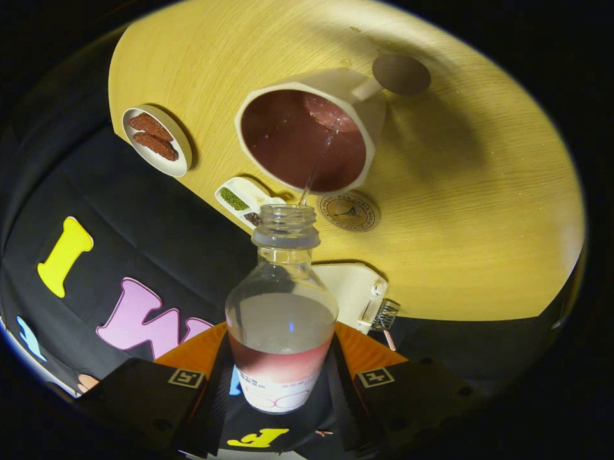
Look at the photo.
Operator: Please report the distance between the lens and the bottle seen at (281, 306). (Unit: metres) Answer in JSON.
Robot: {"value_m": 0.086}
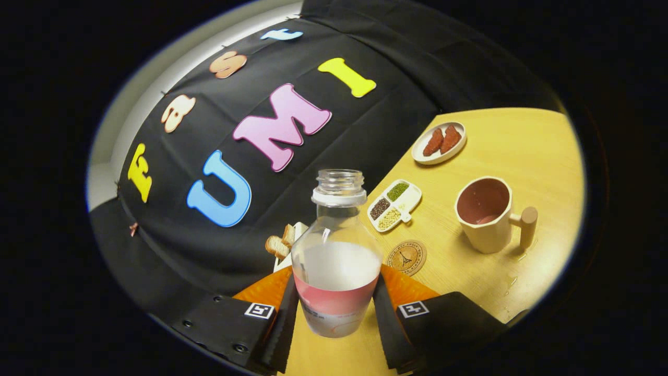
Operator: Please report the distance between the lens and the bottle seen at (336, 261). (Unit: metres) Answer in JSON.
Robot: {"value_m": 0.086}
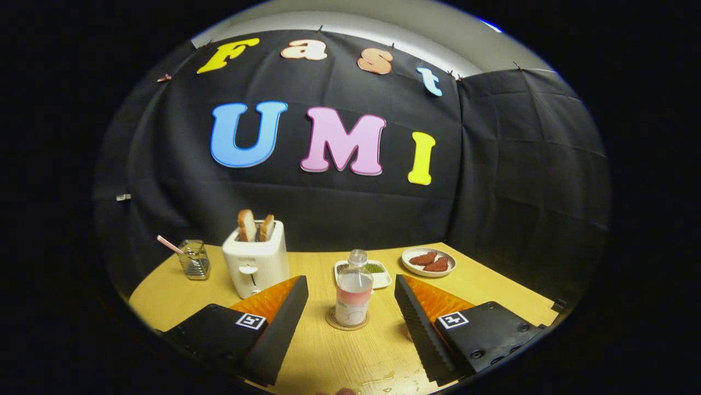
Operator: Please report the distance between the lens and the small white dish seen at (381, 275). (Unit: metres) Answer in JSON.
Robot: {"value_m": 0.474}
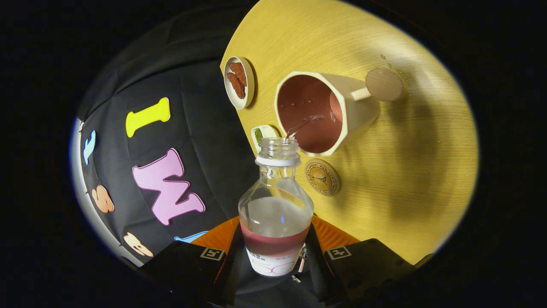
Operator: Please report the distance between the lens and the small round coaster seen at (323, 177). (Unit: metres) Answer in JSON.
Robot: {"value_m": 0.288}
